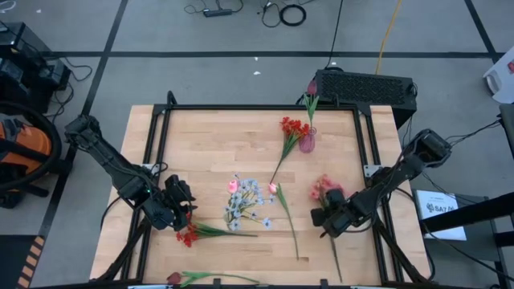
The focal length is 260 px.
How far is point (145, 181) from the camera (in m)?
0.696
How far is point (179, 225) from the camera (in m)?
0.767
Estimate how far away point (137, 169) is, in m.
0.892
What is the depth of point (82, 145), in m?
0.682
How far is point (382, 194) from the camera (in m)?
0.707
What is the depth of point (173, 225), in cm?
78.4
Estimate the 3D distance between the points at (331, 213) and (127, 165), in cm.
71.9
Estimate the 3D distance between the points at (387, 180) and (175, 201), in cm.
61.1
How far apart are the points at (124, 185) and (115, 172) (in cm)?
4.5
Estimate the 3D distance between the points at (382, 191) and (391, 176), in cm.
5.0
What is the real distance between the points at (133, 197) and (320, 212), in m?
0.591
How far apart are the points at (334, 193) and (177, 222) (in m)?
0.533
